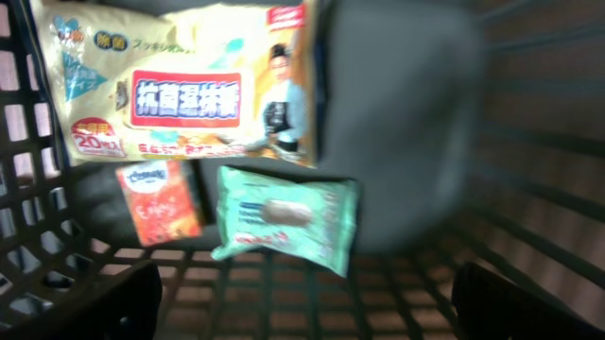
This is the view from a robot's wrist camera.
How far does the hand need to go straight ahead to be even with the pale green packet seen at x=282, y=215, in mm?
144 mm.

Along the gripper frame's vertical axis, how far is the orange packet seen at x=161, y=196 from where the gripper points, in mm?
61 mm down.

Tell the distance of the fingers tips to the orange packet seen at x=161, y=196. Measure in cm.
20.1 cm.

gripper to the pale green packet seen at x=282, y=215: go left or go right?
Left.

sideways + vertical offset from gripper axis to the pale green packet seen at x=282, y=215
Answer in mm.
18 mm to the left, then 76 mm down.

